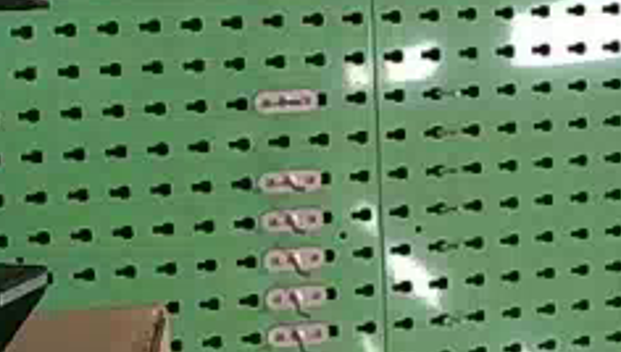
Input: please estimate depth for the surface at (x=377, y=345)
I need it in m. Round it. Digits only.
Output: 0.92
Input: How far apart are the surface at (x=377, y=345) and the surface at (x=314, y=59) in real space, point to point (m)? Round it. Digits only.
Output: 0.46
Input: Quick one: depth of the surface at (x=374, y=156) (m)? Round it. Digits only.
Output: 0.87
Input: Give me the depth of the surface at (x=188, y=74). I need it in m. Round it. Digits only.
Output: 0.81
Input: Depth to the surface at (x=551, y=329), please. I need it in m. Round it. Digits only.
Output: 0.95
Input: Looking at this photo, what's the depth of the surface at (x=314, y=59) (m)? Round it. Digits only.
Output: 0.86
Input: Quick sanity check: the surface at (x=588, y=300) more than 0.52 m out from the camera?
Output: Yes
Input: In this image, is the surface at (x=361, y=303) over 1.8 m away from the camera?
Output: No
